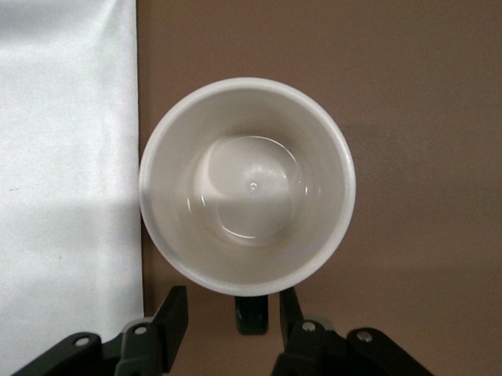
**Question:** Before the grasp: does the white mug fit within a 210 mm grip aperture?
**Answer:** Yes.

